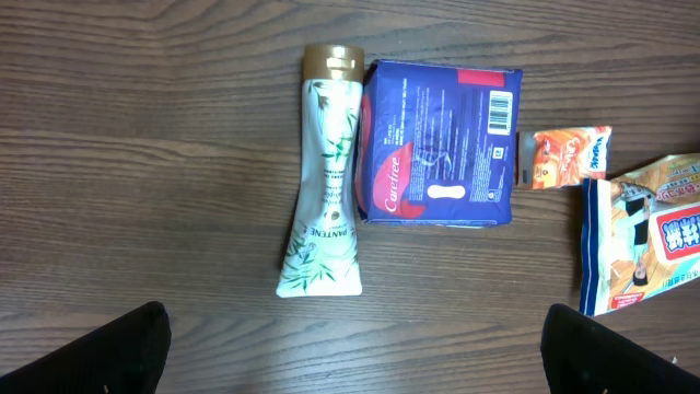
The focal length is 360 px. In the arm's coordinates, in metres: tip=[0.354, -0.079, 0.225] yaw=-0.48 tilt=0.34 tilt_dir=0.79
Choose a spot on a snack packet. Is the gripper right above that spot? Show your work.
Snack packet: at (640, 239)
Spot straight below the gripper: (324, 209)
Offset right in the image ≈ 0.293 m
Offset up in the image ≈ -0.029 m
Image right, in the arm's axes = (cos(yaw), sin(yaw)) = (cos(-0.48), sin(-0.48)) = (0.887, -0.462)
Image up, in the arm's axes = (-sin(yaw), cos(yaw)) = (0.462, 0.887)
Move = offset right * image right + offset up * image up = 0.293 * (0.887, -0.462) + (-0.029) * (0.462, 0.887) = (0.246, -0.161) m
Goal = tip + move = (0.354, -0.079) + (0.246, -0.161) = (0.600, -0.240) m
Length of the move = sqrt(0.246^2 + (-0.161)^2) = 0.294 m
Lined up (within 0.02 m)? 0.294 >= 0.02, so no
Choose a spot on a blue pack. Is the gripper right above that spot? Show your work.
Blue pack: at (435, 149)
Spot straight below the gripper: (324, 209)
Offset right in the image ≈ 0.083 m
Offset up in the image ≈ 0.049 m
Image right, in the arm's axes = (cos(yaw), sin(yaw)) = (cos(-0.48), sin(-0.48)) = (0.887, -0.462)
Image up, in the arm's axes = (-sin(yaw), cos(yaw)) = (0.462, 0.887)
Move = offset right * image right + offset up * image up = 0.083 * (0.887, -0.462) + 0.049 * (0.462, 0.887) = (0.096, 0.005) m
Goal = tip + move = (0.354, -0.079) + (0.096, 0.005) = (0.450, -0.074) m
Length of the move = sqrt(0.096^2 + 0.005^2) = 0.096 m
Lined up (within 0.02 m)? 0.096 >= 0.02, so no
